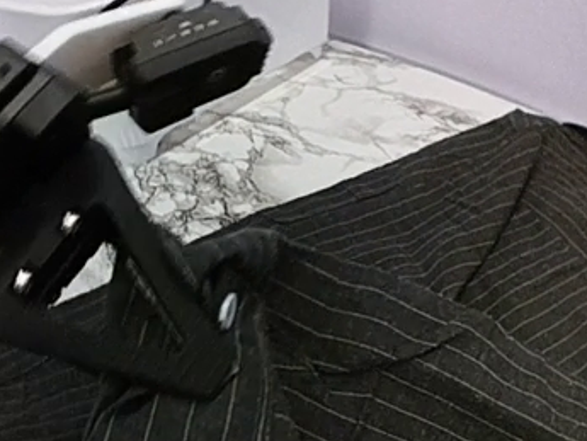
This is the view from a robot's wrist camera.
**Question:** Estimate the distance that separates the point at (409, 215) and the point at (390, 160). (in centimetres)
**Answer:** ~8.9 cm

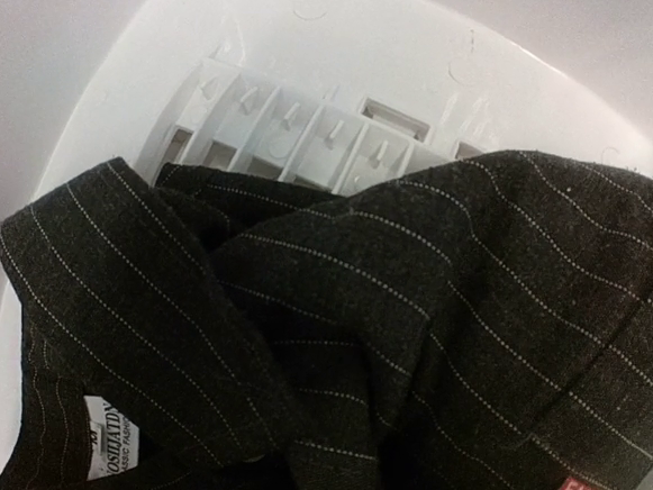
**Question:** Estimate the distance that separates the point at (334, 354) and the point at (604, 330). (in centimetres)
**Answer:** ~6.6 cm

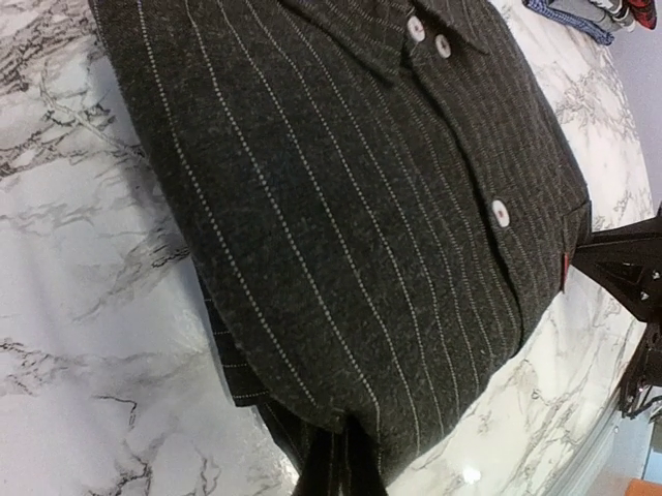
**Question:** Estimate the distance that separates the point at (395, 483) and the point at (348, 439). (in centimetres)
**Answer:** ~10.9 cm

